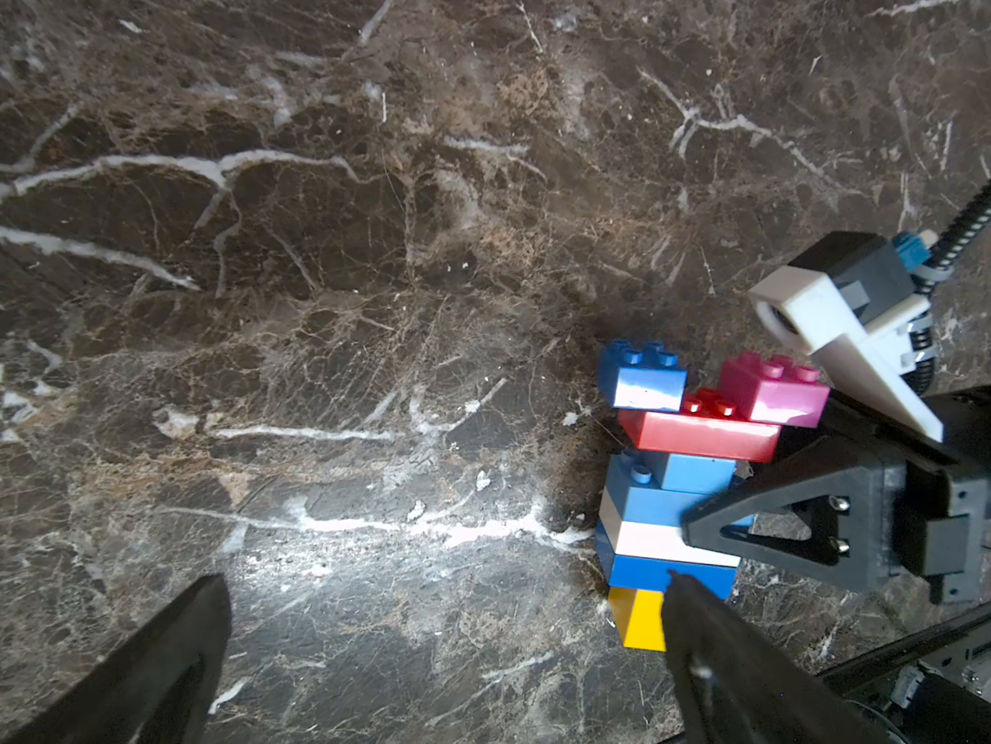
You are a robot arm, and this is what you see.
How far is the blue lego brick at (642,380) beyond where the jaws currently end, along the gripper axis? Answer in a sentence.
Only counting the approach direction, the blue lego brick at (642,380) is forward of the fingertip plane by 112 mm.

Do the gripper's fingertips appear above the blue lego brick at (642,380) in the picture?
No.

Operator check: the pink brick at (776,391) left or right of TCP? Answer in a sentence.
Compared with the jaws, the pink brick at (776,391) is off to the right.

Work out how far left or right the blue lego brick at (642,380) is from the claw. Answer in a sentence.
Seen from the wrist camera, the blue lego brick at (642,380) is offset from the fingertips by 91 mm right.

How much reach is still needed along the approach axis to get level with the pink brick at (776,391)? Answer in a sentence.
The forward offset of the pink brick at (776,391) from the gripper's fingertips along the tool axis is 106 mm.

